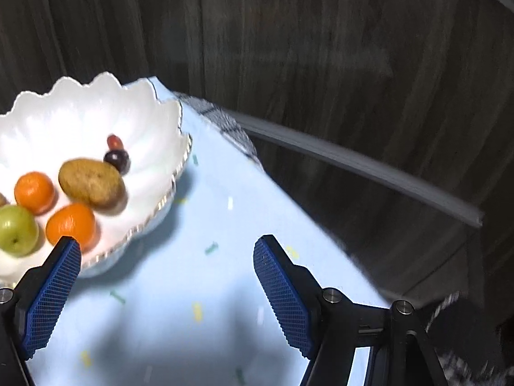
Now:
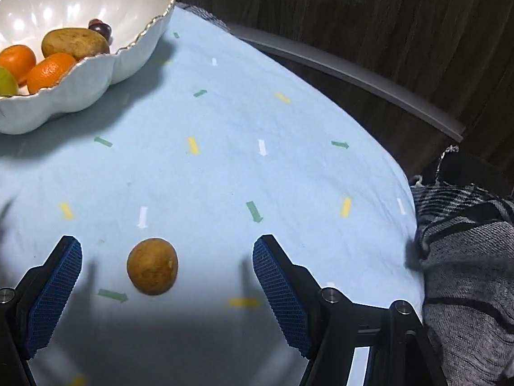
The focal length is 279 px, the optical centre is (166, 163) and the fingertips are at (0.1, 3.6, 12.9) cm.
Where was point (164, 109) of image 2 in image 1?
[175, 264]
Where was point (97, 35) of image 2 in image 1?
[113, 173]
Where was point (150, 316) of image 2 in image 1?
out of view
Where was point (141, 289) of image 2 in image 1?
out of view
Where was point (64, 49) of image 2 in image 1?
[80, 191]
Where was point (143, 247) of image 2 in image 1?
out of view
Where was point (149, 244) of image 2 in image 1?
out of view
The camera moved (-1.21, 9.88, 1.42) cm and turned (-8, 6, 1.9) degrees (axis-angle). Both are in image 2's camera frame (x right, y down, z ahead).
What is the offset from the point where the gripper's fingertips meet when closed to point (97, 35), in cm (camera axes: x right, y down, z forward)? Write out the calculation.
In image 1: (113, 173)
Lens distortion: too large to triangulate
Depth ≈ 23.8 cm
Right of the camera ≈ -6.6 cm
Down from the camera ≈ -12.1 cm
From the fingertips = (right, down, depth) − fingertips = (-6.6, -12.1, 23.8) − (0.1, 3.6, 12.9) = (-6.7, -15.7, 10.9) cm
Between the fingers? no
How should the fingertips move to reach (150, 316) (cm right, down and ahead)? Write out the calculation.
In image 1: out of view, so can't triangulate
Depth ≈ 12.7 cm
Right of the camera ≈ -0.8 cm
Down from the camera ≈ 7.8 cm
From the fingertips = (right, down, depth) − fingertips = (-0.8, 7.8, 12.7) − (0.1, 3.6, 12.9) = (-0.9, 4.2, -0.2) cm
Between the fingers? no
